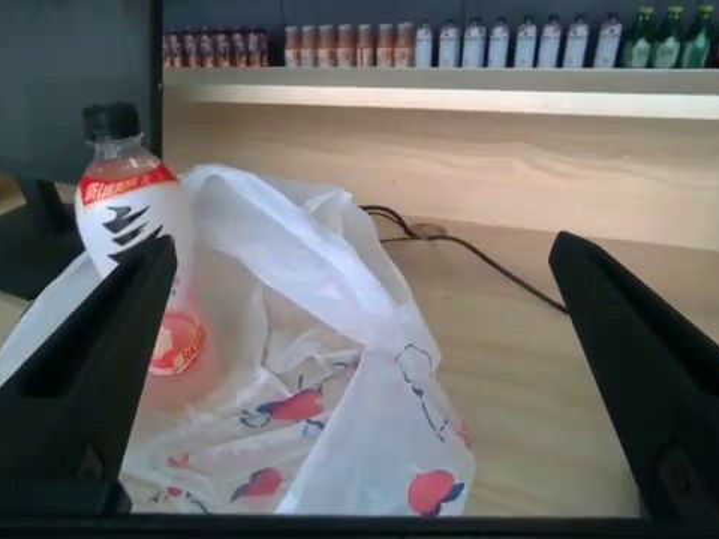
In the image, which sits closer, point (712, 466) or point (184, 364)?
point (712, 466)

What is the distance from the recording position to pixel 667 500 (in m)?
0.08

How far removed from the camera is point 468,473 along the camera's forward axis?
11.18 inches

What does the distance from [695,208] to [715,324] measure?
0.15 metres

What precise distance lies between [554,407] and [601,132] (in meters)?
0.32

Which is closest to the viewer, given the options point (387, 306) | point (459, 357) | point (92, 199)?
point (92, 199)

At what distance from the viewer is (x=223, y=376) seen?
38.4 cm

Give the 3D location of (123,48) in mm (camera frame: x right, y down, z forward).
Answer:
(-204, -192, 412)

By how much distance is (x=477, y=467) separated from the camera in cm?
31.7

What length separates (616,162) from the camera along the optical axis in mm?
543

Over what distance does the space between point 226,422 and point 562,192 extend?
448 millimetres

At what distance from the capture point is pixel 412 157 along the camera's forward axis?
0.61 meters

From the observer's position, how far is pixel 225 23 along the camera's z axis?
87.42 inches

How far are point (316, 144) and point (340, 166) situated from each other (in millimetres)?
43

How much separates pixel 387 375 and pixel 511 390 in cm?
13.0

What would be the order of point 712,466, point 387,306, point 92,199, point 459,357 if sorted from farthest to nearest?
point 459,357 > point 387,306 > point 92,199 > point 712,466

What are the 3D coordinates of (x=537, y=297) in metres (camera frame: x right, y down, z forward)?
(0.171, 0.028, 0.484)

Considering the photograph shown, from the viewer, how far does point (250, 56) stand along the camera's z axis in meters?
2.01

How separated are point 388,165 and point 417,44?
4.715 feet

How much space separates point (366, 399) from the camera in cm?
28.5

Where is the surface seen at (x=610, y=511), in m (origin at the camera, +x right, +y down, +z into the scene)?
(0.144, 0.139, 0.288)

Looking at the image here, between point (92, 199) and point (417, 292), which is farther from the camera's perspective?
point (417, 292)
